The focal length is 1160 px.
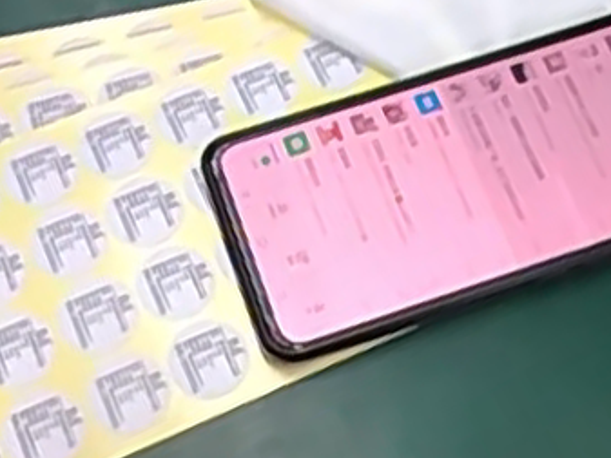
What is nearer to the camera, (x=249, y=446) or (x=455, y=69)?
(x=249, y=446)

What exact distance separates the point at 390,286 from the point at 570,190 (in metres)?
0.06

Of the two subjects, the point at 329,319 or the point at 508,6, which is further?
the point at 508,6

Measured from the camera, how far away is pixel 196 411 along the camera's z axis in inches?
13.51

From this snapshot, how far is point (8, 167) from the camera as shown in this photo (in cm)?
37.2

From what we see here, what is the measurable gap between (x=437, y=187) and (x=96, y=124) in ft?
0.37

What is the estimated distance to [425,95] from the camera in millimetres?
369

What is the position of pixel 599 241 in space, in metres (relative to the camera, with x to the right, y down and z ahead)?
(0.089, 0.004, 0.349)

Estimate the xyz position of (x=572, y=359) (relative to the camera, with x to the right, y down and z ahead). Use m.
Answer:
(0.082, 0.040, 0.358)

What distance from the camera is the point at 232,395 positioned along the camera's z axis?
0.34m

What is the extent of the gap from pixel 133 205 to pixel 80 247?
2.1 cm

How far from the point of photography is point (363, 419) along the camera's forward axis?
34.7 centimetres

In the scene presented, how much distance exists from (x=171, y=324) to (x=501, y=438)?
4.14 inches

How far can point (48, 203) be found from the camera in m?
0.37

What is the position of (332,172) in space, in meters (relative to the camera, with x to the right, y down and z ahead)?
(0.008, -0.017, 0.361)

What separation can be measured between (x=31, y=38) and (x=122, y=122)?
49 millimetres

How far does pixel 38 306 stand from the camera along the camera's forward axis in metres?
0.35

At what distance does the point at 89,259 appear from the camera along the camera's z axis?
1.183ft

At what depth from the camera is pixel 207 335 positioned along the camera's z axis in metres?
0.35

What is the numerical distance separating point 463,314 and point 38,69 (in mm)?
163
